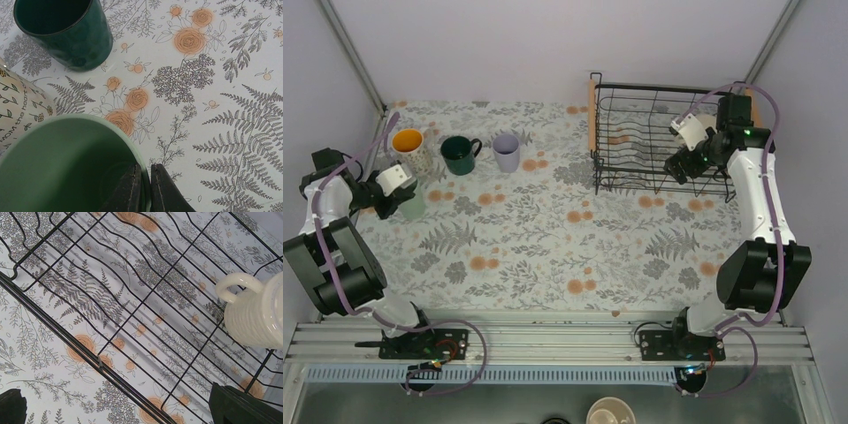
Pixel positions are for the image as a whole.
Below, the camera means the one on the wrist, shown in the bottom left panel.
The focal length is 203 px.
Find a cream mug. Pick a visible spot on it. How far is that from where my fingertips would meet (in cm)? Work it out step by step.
Where the fingertips would meet: at (121, 398), depth: about 9.5 cm
Cream mug: at (275, 313), depth: about 23.8 cm
Forward = object depth - fingertip depth = 23.8 - 9.5 = 14.3 cm
Right of the fingertips: about 18.5 cm
Down from the fingertips: about -5.0 cm
Total distance = sqrt(forward^2 + right^2 + down^2) = sqrt(14.3^2 + 18.5^2 + (-5.0)^2) = 23.9 cm
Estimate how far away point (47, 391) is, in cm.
29.1
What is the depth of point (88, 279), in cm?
32.0
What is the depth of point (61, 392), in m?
0.294
